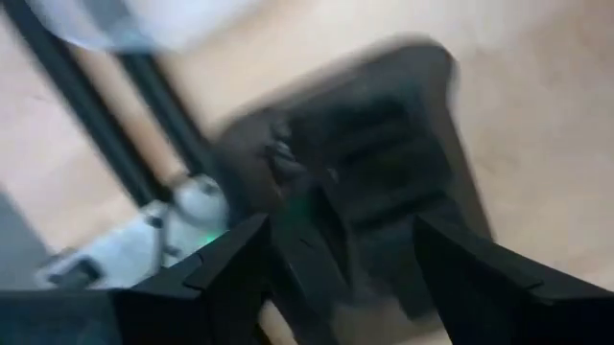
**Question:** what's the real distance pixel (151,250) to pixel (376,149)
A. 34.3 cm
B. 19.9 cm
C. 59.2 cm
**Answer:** B

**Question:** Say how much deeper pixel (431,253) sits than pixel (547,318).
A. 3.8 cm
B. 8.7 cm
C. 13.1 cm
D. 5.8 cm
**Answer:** A

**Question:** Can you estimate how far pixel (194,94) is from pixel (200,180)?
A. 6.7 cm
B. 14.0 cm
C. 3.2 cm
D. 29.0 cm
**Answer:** A

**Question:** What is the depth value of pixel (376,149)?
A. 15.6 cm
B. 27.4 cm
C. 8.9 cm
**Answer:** A

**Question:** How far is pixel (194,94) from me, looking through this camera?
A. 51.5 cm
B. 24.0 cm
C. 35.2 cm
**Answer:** B

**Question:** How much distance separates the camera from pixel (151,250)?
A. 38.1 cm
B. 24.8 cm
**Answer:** B

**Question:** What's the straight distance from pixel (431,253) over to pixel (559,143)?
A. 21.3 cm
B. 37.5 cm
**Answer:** A

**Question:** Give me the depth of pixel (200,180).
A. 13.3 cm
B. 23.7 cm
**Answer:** B

